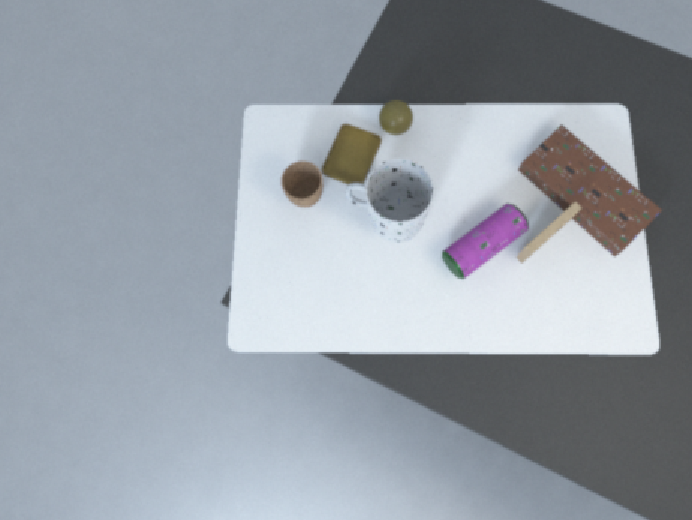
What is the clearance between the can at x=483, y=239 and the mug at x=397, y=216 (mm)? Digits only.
48
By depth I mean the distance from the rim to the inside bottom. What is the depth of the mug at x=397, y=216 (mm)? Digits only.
123
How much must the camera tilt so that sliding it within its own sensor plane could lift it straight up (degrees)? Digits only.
76
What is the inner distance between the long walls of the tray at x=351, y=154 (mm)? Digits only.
67
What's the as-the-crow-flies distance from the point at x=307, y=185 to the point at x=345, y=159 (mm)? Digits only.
75
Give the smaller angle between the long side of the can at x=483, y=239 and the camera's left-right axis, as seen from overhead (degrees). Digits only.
36
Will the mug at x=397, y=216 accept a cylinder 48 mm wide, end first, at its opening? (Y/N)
Y
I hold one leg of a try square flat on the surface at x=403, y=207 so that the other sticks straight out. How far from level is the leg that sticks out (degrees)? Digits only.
90
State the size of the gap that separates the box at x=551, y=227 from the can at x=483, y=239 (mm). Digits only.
17
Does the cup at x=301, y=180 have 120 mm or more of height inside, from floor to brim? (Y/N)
N
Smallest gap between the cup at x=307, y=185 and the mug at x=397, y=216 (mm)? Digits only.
39
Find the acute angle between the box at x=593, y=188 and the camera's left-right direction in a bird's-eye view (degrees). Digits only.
47
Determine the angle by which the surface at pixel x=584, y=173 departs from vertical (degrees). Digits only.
90
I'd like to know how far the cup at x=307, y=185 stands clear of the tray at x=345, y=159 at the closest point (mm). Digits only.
16
